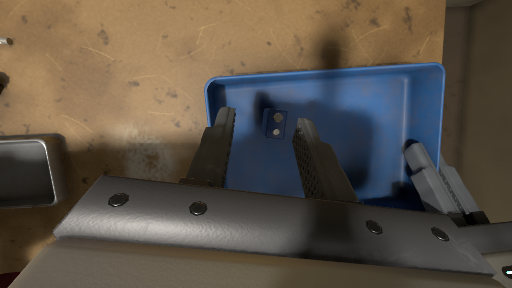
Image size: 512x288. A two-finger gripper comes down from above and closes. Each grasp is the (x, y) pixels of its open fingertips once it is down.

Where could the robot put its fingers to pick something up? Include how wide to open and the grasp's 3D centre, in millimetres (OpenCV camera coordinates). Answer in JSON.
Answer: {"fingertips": [[252, 122], [291, 124]], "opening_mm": 40, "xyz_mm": [16, -21, 218]}

